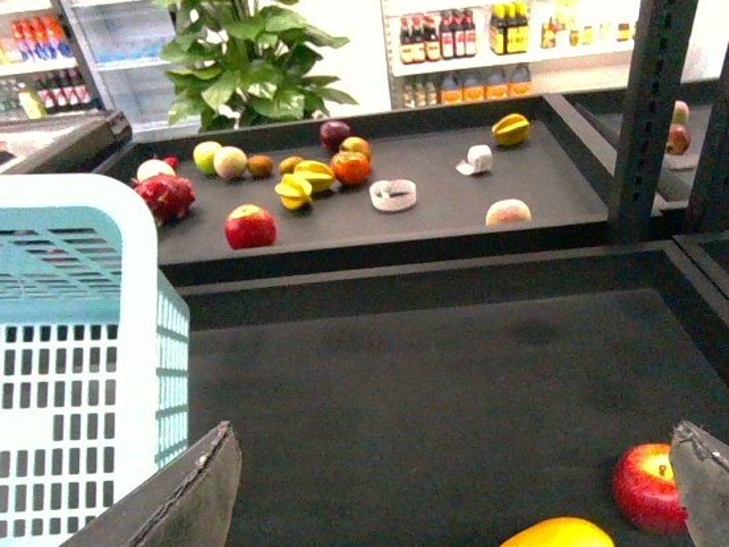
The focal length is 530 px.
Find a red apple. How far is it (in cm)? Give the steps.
Position in the image: (651, 488)
Opposite edges: (635, 445), (656, 532)
Size in pixels = √((656 - 635)² + (532 - 445)²) = 89 px
Actual size ≈ 7.7 cm
Depth = focal length · actual size / size in pixels = 530 · 7.7 / 89 = 45.9 cm
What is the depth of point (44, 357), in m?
0.463
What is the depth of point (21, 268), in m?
0.351
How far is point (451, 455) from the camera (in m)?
0.587
